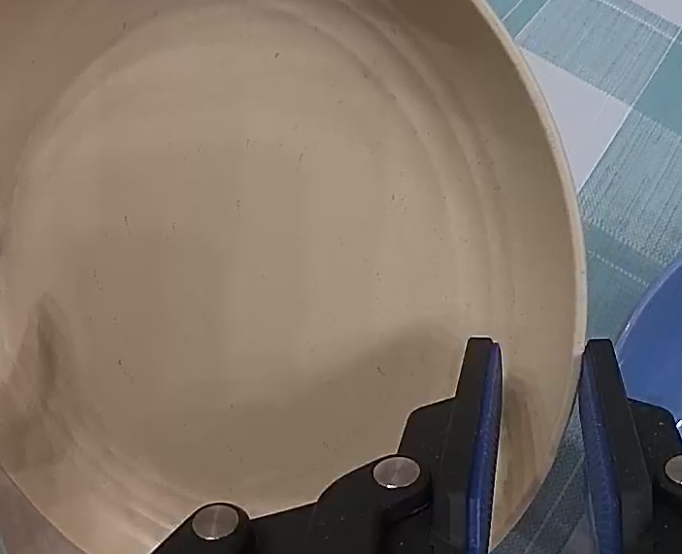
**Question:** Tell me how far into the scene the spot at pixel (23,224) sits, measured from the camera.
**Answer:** 17.0 cm, roughly.

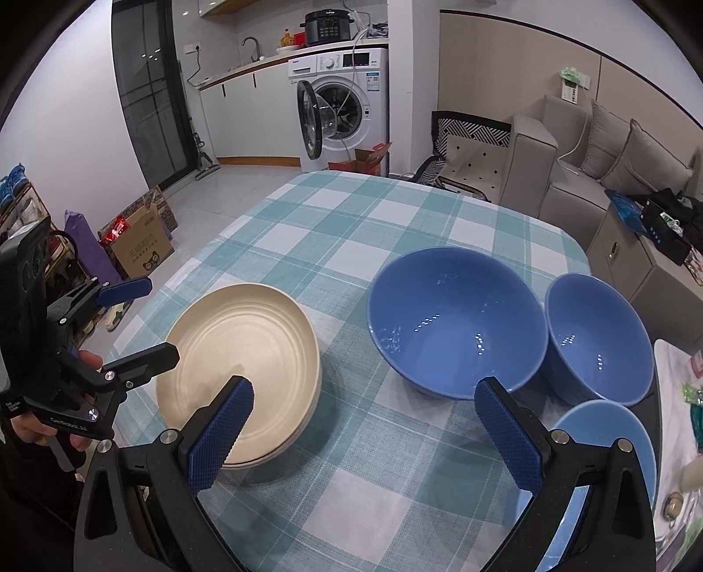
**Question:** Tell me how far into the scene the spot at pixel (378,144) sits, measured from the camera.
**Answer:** 119.3 cm, roughly.

